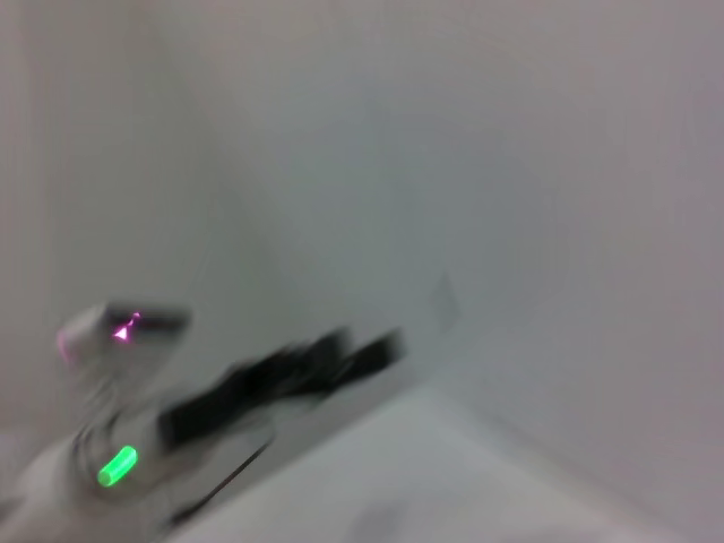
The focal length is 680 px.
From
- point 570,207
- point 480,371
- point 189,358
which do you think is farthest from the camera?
point 189,358

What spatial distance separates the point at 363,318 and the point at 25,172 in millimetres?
411

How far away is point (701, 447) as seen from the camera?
415mm

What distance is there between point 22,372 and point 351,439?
1.285 feet

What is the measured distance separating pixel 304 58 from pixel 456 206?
9.31 inches

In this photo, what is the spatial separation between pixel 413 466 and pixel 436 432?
54 mm

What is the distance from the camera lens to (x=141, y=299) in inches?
32.65

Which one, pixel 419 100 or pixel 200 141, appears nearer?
pixel 419 100

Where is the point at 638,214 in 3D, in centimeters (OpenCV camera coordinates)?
(15.3, -3.4, 39.4)

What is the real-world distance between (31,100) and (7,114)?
0.03 metres

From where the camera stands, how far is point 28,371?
0.81 m

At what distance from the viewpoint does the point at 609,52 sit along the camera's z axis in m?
0.38

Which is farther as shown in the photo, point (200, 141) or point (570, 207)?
point (200, 141)

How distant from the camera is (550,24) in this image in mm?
406

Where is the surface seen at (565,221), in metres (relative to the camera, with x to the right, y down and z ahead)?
(0.127, -0.034, 0.445)

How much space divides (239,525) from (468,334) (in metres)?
0.33

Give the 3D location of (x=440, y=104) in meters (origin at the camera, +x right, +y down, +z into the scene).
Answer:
(0.054, -0.128, 0.520)

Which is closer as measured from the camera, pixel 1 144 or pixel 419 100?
pixel 419 100

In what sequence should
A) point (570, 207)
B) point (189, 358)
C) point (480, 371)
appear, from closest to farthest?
1. point (570, 207)
2. point (480, 371)
3. point (189, 358)

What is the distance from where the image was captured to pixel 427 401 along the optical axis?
29.13 inches

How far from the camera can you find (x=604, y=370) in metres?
0.47

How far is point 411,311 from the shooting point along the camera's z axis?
67.2cm

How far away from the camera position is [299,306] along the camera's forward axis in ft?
2.88
